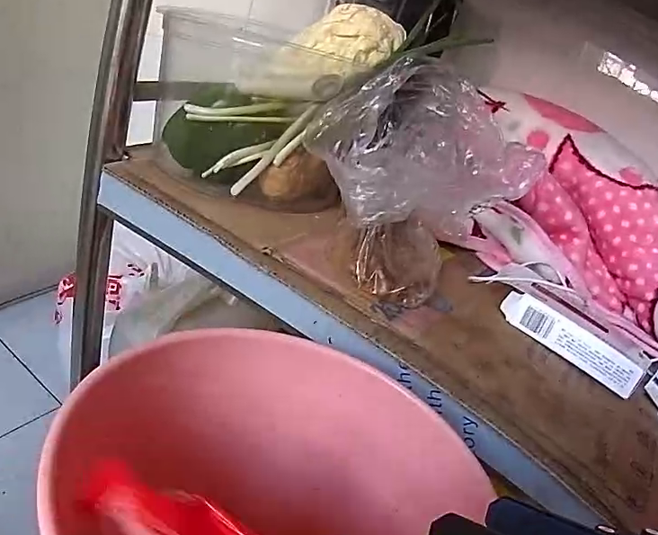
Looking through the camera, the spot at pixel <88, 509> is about 191 millimetres away.
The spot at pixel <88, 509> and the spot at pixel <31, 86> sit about 885 millimetres from each other.
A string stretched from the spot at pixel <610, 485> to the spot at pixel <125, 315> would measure 478 millimetres.
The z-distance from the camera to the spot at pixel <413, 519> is 306 millimetres.
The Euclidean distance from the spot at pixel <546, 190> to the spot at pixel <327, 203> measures 219 millimetres.
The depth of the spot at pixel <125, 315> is 556 millimetres.
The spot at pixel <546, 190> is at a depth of 528 millimetres.
